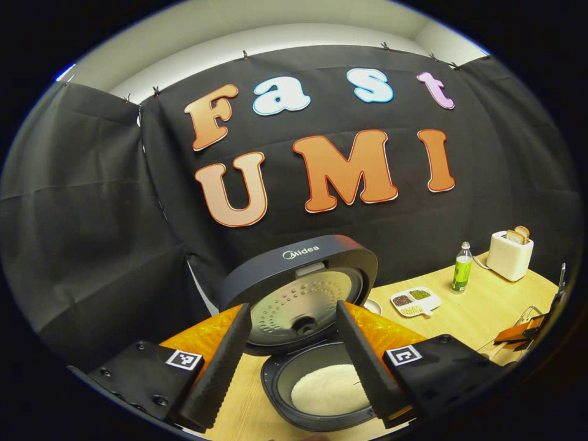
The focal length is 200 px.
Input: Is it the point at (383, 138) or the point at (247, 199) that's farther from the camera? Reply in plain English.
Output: The point at (247, 199) is more distant.
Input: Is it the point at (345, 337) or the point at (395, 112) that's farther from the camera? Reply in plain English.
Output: The point at (395, 112) is more distant.
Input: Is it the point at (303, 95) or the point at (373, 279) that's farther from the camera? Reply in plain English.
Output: The point at (303, 95) is more distant.
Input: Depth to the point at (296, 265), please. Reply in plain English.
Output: Somewhere near 0.175 meters.
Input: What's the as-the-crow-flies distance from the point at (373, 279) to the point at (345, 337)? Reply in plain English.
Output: approx 0.154 meters
